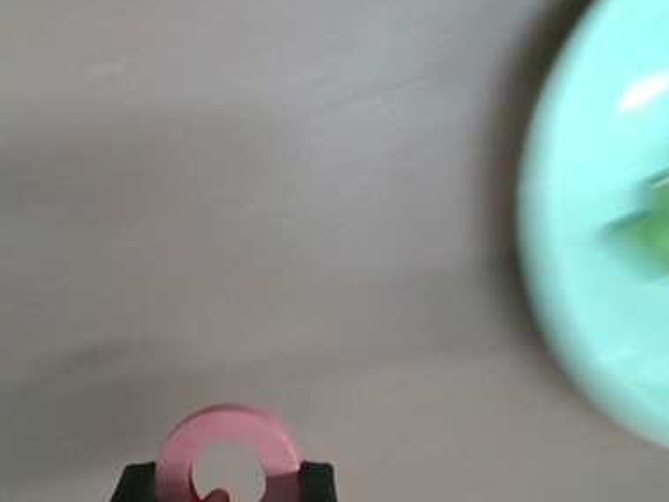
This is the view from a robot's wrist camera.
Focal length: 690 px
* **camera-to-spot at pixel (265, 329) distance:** 245 mm
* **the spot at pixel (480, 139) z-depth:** 246 mm
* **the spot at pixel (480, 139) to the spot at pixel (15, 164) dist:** 160 mm
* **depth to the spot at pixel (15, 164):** 220 mm
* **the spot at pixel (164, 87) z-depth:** 225 mm
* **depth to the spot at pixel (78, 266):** 230 mm
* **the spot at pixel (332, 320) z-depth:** 249 mm
